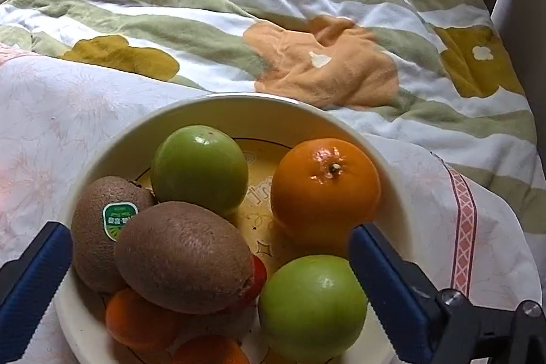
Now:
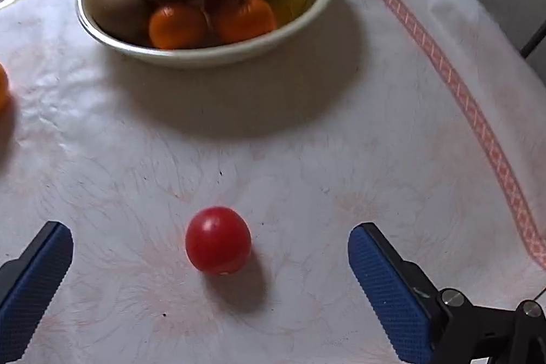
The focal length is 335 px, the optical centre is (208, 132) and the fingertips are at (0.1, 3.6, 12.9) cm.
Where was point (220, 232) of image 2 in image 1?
out of view
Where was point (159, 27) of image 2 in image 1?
[116, 318]
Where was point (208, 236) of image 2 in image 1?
out of view
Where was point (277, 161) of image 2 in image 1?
out of view
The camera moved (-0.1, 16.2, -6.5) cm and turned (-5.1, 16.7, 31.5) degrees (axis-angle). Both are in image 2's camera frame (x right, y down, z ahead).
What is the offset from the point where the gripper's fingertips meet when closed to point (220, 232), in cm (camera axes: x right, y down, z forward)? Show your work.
In image 1: out of view, so can't triangulate
Depth by eye: about 14.3 cm
Right of the camera: about 0.6 cm
Down from the camera: about 4.4 cm
Offset = (right, down, depth) - fingertips = (0.6, 4.4, 14.3) - (0.1, 3.6, 12.9) = (0.5, 0.8, 1.4) cm
Would closing now pinch that exact spot? maybe
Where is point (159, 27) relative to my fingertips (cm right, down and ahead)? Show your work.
In image 1: (116, 318)
Lens distortion: too large to triangulate
Depth by eye: about 19.4 cm
Right of the camera: about -2.9 cm
Down from the camera: about -6.3 cm
Offset = (right, down, depth) - fingertips = (-2.9, -6.3, 19.4) - (0.1, 3.6, 12.9) = (-3.0, -9.9, 6.5) cm
Would closing now pinch that exact spot? no
